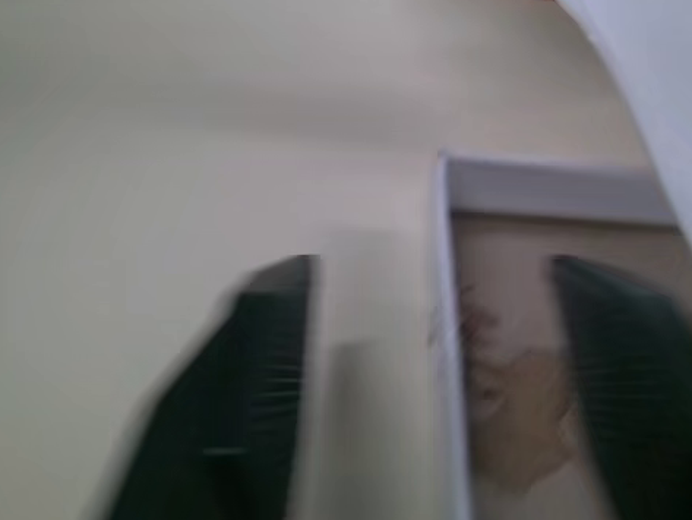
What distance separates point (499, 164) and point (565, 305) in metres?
0.035

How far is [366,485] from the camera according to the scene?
3.85 inches

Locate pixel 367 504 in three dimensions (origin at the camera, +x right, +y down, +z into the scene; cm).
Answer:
(0.4, 4.0, 9.6)

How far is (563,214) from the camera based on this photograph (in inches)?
4.96

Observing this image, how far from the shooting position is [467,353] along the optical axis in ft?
0.369

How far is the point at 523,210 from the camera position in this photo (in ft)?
0.411

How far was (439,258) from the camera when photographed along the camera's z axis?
0.369 ft

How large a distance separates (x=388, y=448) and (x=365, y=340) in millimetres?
21

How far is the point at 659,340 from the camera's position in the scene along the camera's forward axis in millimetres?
80

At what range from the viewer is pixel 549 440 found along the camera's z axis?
4.10 inches

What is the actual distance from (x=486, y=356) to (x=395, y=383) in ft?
0.062

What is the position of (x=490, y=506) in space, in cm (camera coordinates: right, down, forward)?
(2.5, 4.2, 9.8)

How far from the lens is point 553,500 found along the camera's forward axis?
0.098 meters

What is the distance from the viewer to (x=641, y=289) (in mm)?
89

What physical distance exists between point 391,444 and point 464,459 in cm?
1.5

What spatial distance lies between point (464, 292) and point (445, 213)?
17 mm

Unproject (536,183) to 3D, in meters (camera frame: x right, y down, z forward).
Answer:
(0.041, -0.016, 0.121)

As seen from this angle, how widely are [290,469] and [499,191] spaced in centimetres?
7.4
